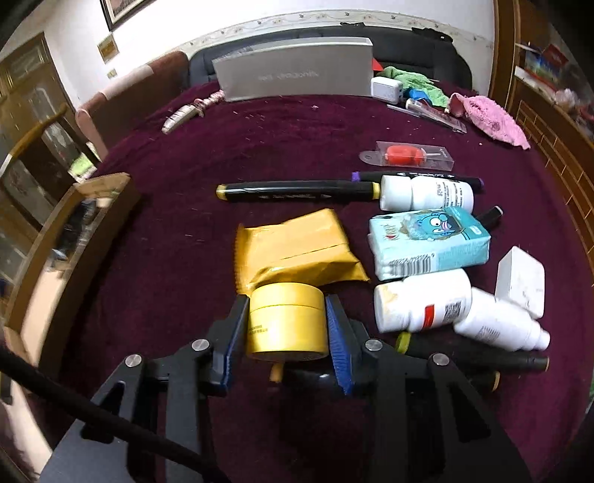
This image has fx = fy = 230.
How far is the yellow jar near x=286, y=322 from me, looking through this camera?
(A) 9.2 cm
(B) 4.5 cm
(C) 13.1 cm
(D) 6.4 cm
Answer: A
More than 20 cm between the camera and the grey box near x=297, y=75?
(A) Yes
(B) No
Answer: A
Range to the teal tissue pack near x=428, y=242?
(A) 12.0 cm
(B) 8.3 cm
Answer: A
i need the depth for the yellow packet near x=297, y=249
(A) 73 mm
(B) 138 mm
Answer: B
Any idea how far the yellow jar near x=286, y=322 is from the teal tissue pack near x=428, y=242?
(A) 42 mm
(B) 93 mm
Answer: B
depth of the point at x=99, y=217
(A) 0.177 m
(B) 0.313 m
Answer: A
